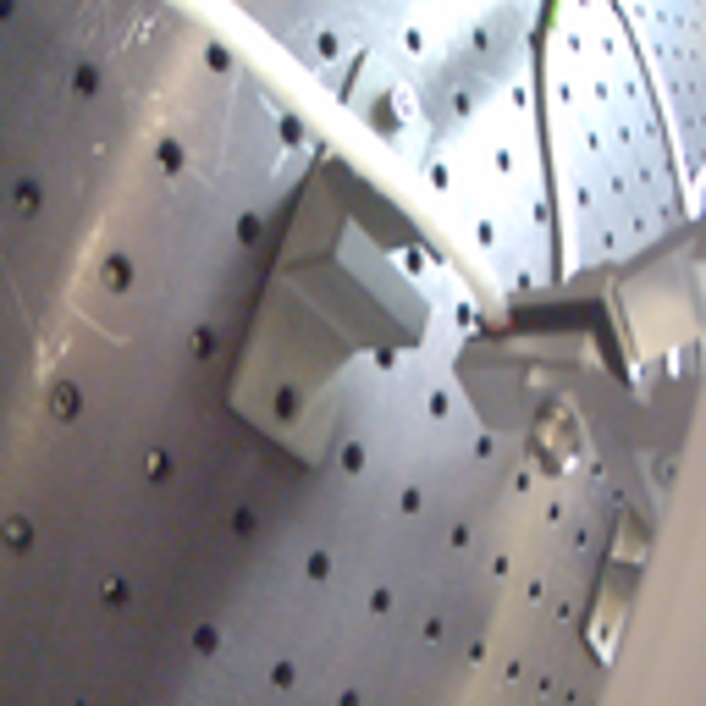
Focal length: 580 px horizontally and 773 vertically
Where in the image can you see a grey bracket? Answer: 317,306
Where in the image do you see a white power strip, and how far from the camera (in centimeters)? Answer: I can't answer that: there isn't a white power strip in the photo.
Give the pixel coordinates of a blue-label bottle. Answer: I can't answer that: there isn't a blue-label bottle in the photo.
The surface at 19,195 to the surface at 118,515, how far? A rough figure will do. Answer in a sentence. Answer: The straight-line distance between the surface at 19,195 and the surface at 118,515 is 6 cm.
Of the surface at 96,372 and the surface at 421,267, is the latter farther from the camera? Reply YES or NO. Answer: YES.
